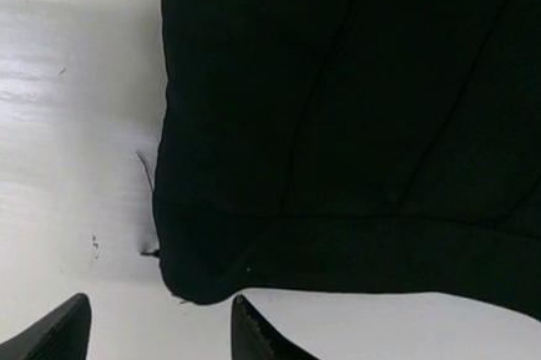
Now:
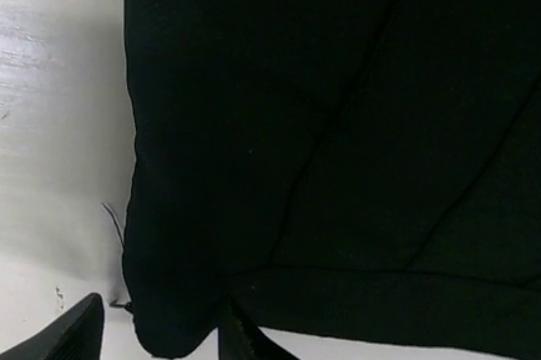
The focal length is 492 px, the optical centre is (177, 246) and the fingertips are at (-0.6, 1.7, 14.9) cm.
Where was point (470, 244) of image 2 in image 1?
[452, 184]
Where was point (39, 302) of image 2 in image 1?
[78, 250]
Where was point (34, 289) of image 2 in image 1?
[74, 237]
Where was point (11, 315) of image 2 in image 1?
[53, 265]
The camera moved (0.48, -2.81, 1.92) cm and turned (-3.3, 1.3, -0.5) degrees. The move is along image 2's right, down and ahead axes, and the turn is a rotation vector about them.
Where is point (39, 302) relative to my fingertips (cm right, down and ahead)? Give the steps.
Same point in image 1: (78, 250)
Lens distortion: small
Corrected for the turn = (78, 250) rotated by (3.3, -1.3, 0.5) degrees = (66, 221)
Parallax in y = 221 - 302 = -81 px
Pixels from centre = 221 - 246 = -25 px
Depth = (focal length · move down - pixels from centre · move ahead) / parallax = (492 · (-2.81) - (-25) · 1.92) / (-81) = (-1382.52 - (-48)) / (-81) = -1334.52 / (-81) = 16.5 cm
Right of the camera = (x - centre x) · depth / focal length = (39 - 177) · 16.5 / 492 = -4.6 cm
Down from the camera = (y - centre y) · depth / focal length = (302 - 246) · 16.5 / 492 = 1.9 cm
Offset = (right, down, depth) - fingertips = (-4.6, 1.9, 16.5) - (-0.6, 1.7, 14.9) = (-4.0, 0.2, 1.6) cm
Between the fingers? maybe
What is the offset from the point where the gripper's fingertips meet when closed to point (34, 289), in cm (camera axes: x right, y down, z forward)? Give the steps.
Same point in image 1: (74, 237)
Lens distortion: small
Corrected for the turn = (74, 237) rotated by (3.3, -1.3, 0.5) degrees = (62, 208)
Parallax in y = 208 - 289 = -81 px
Pixels from centre = 208 - 246 = -38 px
Depth = (focal length · move down - pixels from centre · move ahead) / parallax = (492 · (-2.81) - (-38) · 1.92) / (-81) = (-1382.52 - (-72.96)) / (-81) = -1309.56 / (-81) = 16.2 cm
Right of the camera = (x - centre x) · depth / focal length = (34 - 177) · 16.2 / 492 = -4.7 cm
Down from the camera = (y - centre y) · depth / focal length = (289 - 246) · 16.2 / 492 = 1.4 cm
Offset = (right, down, depth) - fingertips = (-4.7, 1.4, 16.2) - (-0.6, 1.7, 14.9) = (-4.1, -0.3, 1.3) cm
Between the fingers? maybe
